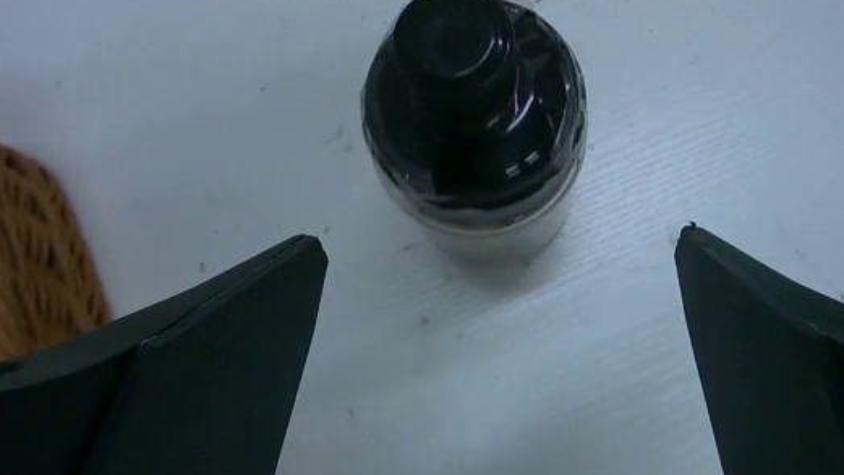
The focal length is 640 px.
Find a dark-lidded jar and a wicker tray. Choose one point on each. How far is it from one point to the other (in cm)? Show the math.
Dark-lidded jar: at (475, 85), depth ~ 12.9 cm
Wicker tray: at (51, 289), depth ~ 22.5 cm
Difference across the image ~ 17.0 cm
Depth difference = 22.5 - 12.9 = 9.6 cm
Straight-line distance = sqrt(difference across the image**2 + depth difference**2) = sqrt(17.0**2 + 9.6**2) = 19.5 cm
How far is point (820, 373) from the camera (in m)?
0.078
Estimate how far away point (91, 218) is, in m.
0.264
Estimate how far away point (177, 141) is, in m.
0.272
